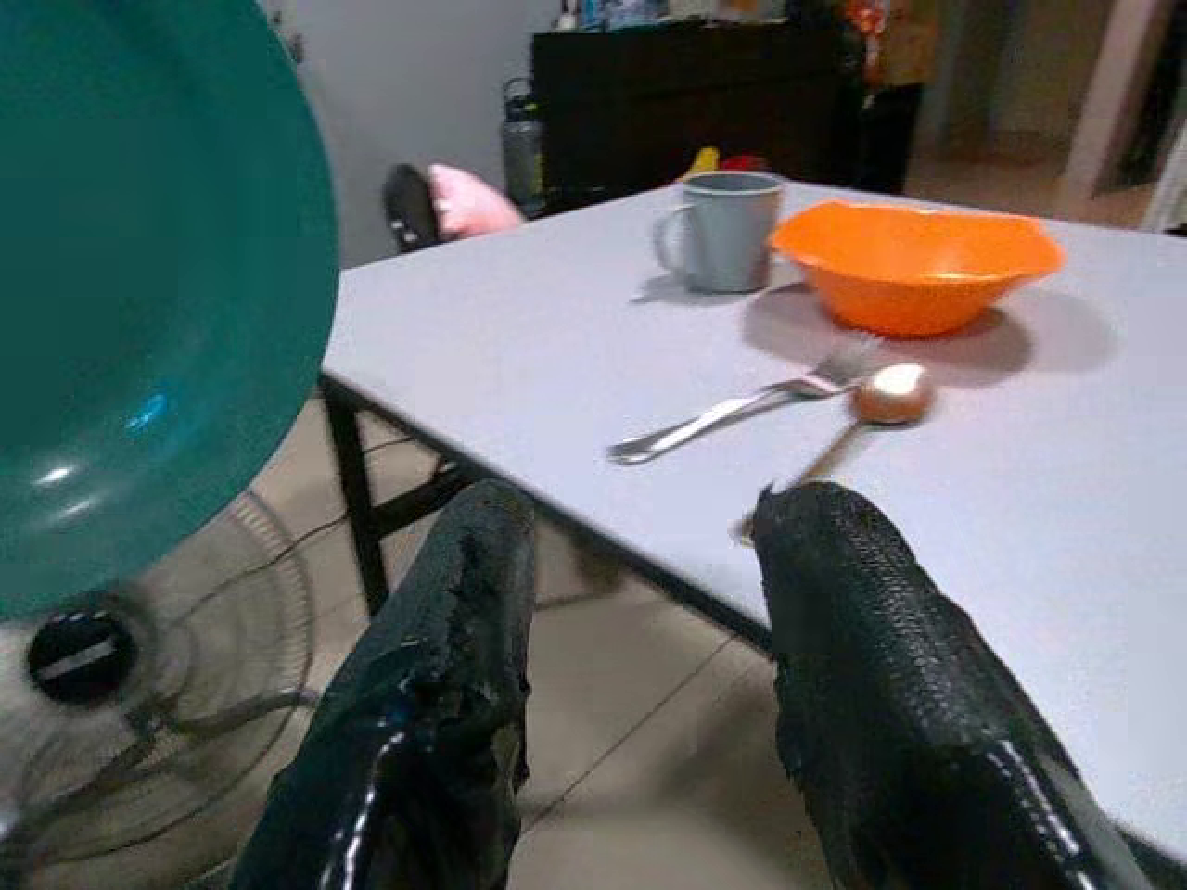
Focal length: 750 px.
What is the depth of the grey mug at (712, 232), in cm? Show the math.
Physical span ≈ 7.1 cm
Endpoints: (676, 232), (770, 232)
Apparent span = 770 - 676 = 94 px
Depth = focal length × physical span / apparent span = 750 × 7.1 / 94 = 56.6 cm
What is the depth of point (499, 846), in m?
0.07
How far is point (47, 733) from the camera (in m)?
0.73
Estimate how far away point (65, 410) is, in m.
0.25
